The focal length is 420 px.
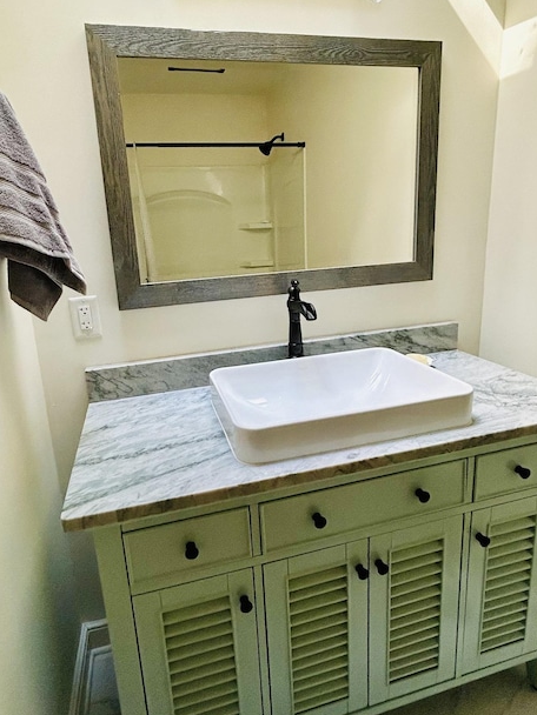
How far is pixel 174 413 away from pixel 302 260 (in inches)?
24.0

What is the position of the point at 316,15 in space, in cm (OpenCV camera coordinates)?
(13, -98, 111)

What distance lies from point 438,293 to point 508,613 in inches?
36.9

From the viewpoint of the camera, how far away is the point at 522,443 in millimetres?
1056

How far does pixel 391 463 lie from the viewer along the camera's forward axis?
34.7 inches

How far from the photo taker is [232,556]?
2.90 feet

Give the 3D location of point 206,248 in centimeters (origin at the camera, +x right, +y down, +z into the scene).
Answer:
(-19, -33, 119)

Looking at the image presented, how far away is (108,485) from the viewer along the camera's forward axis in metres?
0.80

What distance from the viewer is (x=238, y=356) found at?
50.7 inches

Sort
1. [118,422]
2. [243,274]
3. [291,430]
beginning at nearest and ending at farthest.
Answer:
1. [291,430]
2. [118,422]
3. [243,274]

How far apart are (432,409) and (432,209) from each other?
2.50 feet

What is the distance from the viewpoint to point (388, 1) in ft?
3.83

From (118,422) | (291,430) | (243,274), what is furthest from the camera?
(243,274)

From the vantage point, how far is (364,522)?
969 mm

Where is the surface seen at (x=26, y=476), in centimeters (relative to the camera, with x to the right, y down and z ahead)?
(-58, 28, 97)

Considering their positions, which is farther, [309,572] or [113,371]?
[113,371]

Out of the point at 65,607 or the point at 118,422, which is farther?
the point at 65,607

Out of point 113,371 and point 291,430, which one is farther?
point 113,371

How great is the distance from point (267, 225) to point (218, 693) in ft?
3.79

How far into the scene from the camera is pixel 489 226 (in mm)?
1457

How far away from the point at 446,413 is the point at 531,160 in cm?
90

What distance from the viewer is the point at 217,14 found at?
103 cm

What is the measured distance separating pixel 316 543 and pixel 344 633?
268mm
